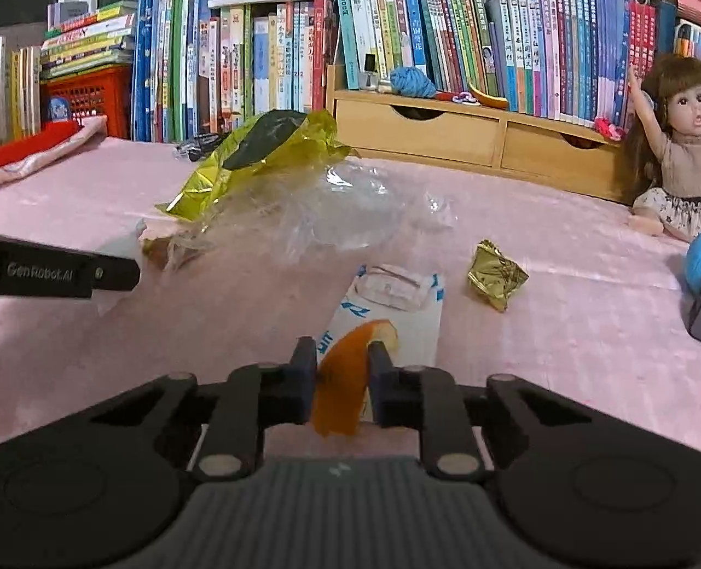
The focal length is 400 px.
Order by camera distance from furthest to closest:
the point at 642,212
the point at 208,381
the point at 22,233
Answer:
the point at 642,212 > the point at 22,233 > the point at 208,381

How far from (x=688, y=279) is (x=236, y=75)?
0.672 m

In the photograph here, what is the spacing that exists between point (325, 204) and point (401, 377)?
0.574ft

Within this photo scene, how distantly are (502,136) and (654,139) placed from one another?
0.219 meters

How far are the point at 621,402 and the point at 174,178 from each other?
475mm

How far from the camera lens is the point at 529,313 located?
250 mm

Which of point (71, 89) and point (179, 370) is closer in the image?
point (179, 370)

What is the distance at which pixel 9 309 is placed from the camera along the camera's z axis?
206 mm

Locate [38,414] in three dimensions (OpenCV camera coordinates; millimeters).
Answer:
(-150, 68, 148)

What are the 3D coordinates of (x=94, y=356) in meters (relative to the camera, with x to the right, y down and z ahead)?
(-0.138, 0.042, 0.188)

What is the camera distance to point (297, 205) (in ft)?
0.837

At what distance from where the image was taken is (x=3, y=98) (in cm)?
47.7

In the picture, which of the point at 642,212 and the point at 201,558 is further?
the point at 642,212

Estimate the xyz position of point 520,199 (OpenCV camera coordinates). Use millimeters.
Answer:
(198, -96, 438)

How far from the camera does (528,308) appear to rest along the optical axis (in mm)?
254

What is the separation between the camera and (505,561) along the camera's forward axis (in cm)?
3.9

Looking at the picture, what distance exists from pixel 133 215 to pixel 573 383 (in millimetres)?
372

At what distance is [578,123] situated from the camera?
20.00 inches

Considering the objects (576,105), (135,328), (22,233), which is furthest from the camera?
(576,105)

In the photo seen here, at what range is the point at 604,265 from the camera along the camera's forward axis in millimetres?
311

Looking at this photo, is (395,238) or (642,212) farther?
(642,212)

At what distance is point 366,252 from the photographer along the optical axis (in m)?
0.303

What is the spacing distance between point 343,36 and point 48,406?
1.934ft
